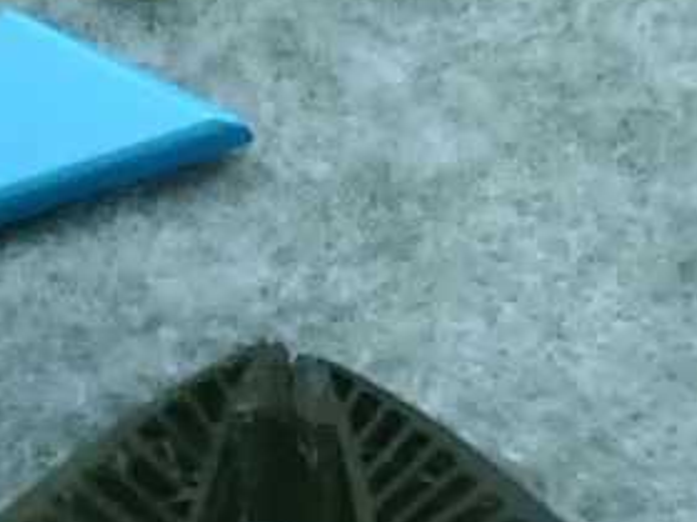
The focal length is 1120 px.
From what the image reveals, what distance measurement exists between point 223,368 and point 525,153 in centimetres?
4.5

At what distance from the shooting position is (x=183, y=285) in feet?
0.448

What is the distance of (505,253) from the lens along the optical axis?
135mm

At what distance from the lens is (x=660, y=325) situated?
0.438 ft

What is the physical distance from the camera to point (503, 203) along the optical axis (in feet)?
0.444

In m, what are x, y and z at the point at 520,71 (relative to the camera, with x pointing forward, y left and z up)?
(0.136, -0.021, 0.023)

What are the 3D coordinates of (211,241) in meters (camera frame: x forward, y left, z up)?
(0.137, 0.017, 0.002)

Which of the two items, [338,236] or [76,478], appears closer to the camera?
[76,478]

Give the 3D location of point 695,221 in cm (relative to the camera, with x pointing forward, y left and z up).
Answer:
(13.4, -4.1, 0.5)

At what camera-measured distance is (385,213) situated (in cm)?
13.6

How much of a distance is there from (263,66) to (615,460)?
0.063 metres

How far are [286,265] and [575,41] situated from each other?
0.045 meters

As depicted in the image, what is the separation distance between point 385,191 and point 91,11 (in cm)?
4.3

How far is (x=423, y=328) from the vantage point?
0.442ft

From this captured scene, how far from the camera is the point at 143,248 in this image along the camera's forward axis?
13.7cm

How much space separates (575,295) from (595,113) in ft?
0.073

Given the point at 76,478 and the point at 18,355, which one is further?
the point at 18,355

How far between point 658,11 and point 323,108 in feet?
0.140

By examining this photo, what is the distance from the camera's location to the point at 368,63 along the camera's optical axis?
5.40 inches

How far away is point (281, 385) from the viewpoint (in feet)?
0.387

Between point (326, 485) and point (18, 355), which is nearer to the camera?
point (326, 485)
